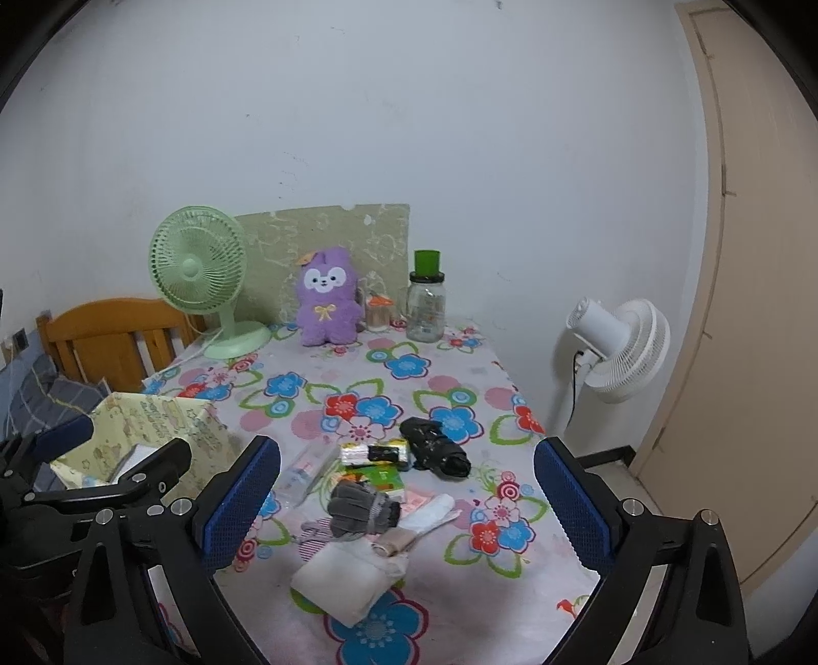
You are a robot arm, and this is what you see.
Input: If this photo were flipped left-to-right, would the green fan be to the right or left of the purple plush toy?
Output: Right.
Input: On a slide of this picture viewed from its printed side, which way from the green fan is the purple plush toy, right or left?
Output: Right.
